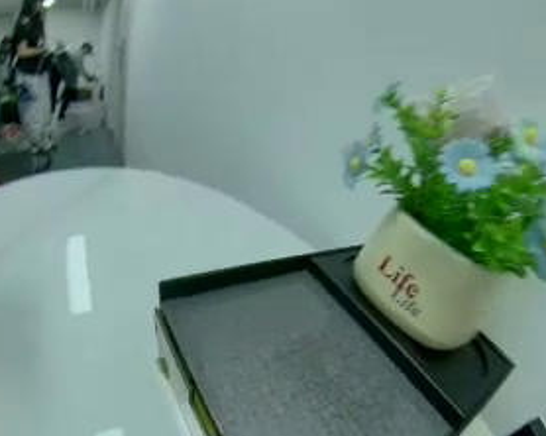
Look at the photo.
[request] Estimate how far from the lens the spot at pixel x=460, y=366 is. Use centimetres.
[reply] The spot at pixel x=460, y=366 sits about 19.5 centimetres away.
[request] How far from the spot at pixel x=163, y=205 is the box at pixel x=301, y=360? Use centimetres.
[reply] Just about 37.9 centimetres.
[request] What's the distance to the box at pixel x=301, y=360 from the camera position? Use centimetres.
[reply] 19.0 centimetres from the camera.
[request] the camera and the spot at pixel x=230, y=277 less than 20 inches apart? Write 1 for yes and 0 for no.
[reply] 1
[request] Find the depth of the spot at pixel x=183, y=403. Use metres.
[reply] It's 0.180 metres away.
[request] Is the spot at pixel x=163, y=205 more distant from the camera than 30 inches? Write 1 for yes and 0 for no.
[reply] 0
